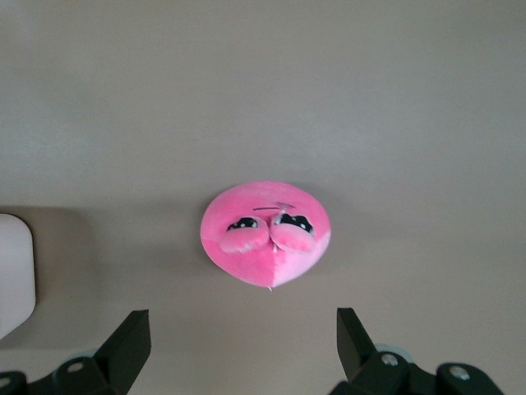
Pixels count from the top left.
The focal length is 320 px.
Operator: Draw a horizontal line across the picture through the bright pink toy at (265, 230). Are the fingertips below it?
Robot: yes
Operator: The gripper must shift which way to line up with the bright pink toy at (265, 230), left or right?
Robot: right
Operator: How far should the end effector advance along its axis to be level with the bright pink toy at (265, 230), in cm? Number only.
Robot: 20.2
